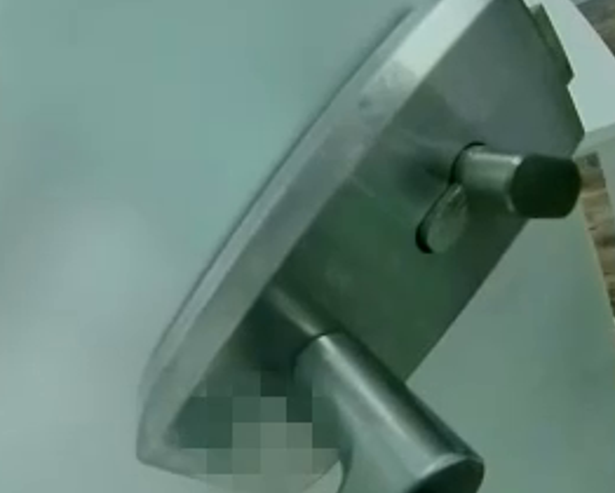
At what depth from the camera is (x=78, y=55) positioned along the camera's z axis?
55.6 centimetres

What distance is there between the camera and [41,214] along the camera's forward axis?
45.7 cm

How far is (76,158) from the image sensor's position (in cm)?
51.1

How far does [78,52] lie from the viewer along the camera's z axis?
21.96 inches

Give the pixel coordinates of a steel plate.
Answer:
(395, 193)
